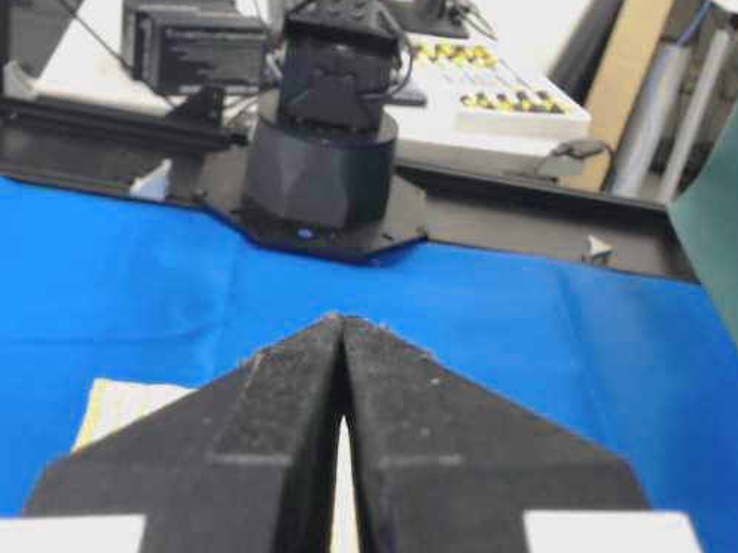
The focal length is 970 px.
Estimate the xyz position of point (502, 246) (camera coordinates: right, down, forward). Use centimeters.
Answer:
(12.0, -2.7, 87.6)

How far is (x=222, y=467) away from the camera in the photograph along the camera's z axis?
3.40 inches

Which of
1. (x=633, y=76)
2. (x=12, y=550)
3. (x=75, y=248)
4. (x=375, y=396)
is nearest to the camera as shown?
(x=12, y=550)

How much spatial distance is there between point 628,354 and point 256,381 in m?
0.655

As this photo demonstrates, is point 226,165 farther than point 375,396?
Yes

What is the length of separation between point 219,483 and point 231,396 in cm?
2.6

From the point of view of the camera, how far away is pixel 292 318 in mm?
705

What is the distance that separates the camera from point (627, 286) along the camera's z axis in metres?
0.832

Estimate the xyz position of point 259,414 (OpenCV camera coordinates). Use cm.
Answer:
(-1.2, 1.5, 10.3)

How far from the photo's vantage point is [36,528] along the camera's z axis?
0.254 feet

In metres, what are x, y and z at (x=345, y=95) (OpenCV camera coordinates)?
(-0.018, -0.138, 0.745)

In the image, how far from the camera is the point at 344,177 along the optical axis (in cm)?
77.8

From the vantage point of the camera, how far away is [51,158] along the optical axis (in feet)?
2.945

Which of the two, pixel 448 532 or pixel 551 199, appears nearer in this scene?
pixel 448 532

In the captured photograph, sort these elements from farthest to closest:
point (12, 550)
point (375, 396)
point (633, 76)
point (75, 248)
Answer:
1. point (633, 76)
2. point (75, 248)
3. point (375, 396)
4. point (12, 550)

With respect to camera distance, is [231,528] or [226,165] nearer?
[231,528]

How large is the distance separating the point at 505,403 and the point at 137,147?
883 mm

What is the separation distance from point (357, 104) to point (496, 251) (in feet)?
0.627

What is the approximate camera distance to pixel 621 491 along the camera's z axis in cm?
8.2

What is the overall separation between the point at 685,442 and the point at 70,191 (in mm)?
535

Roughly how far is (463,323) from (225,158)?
0.974ft

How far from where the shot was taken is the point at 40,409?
1.882 feet

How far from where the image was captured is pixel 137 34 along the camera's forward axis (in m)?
1.059
